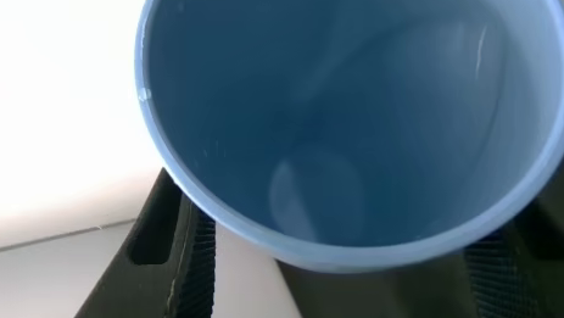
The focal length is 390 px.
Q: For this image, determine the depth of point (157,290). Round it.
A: 8 cm.
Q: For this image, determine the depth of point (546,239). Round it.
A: 8 cm.
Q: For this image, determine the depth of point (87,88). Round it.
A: 44 cm.
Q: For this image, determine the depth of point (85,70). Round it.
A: 43 cm.
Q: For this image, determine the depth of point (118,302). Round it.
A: 7 cm.
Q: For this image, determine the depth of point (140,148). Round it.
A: 52 cm.
